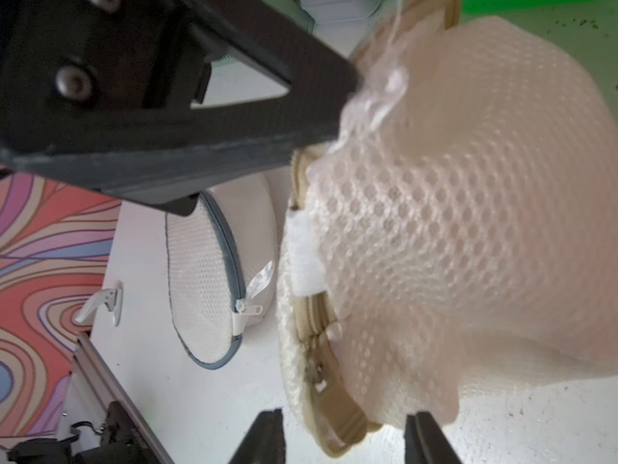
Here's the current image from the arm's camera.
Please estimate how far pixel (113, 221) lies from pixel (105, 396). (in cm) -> ~28.6 cm
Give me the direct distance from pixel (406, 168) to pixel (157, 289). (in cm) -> ~50.9 cm
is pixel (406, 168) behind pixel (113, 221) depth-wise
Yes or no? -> No
